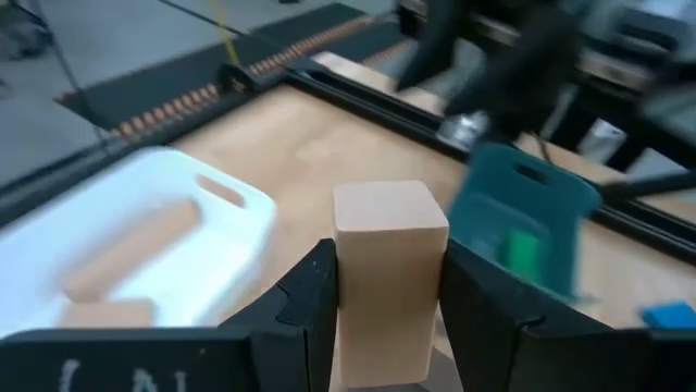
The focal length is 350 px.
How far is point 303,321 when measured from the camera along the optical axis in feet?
0.203

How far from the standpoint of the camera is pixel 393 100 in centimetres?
61.0

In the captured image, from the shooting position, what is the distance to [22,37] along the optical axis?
2235mm

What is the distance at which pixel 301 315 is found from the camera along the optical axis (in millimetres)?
63

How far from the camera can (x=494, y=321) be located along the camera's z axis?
67 millimetres

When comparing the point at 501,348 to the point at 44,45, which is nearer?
the point at 501,348

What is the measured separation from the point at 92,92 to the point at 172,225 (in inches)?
85.25

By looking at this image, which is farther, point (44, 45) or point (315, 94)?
point (44, 45)

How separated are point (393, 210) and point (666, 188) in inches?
20.65

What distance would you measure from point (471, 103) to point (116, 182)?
28.7cm

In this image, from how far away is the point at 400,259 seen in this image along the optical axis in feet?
0.306

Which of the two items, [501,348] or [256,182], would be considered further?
[256,182]

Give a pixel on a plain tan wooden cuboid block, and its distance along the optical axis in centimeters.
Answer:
(388, 277), 9.5 centimeters

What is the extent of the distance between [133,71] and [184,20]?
97.0 centimetres

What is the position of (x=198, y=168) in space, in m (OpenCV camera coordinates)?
(-0.143, -0.029, 0.330)

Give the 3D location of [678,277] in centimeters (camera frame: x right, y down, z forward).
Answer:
(41.8, 9.9, 44.5)

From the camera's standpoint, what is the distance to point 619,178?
0.592m

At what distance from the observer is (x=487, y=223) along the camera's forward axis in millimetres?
452
